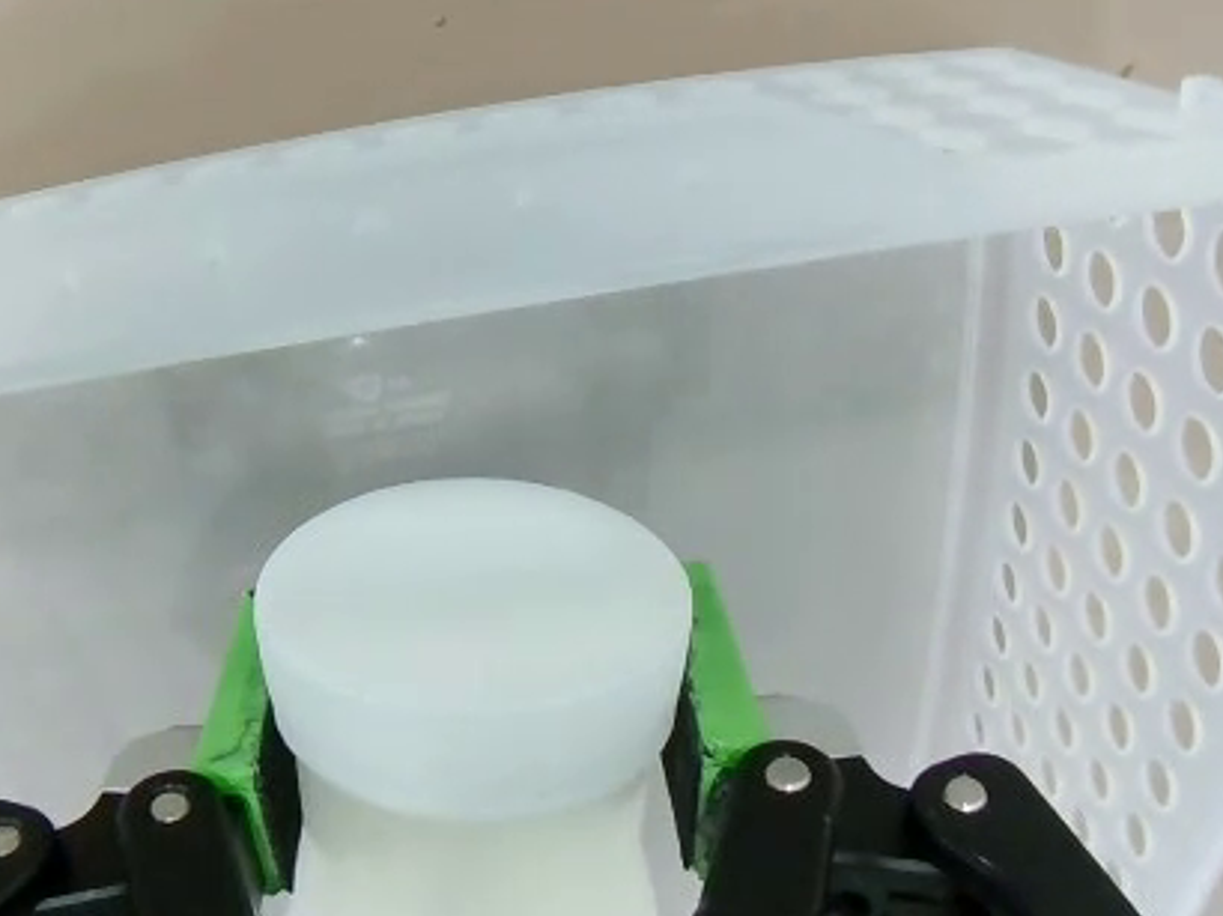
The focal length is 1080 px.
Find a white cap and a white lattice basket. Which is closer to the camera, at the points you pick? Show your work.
White cap: pixel (475, 640), depth: about 11.8 cm
White lattice basket: pixel (1024, 449), depth: about 15.9 cm
Compare the depths: 11.8 < 15.9
Closer to the camera: white cap
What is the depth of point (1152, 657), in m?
0.126
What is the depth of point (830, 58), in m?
0.136
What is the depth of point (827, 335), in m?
0.157
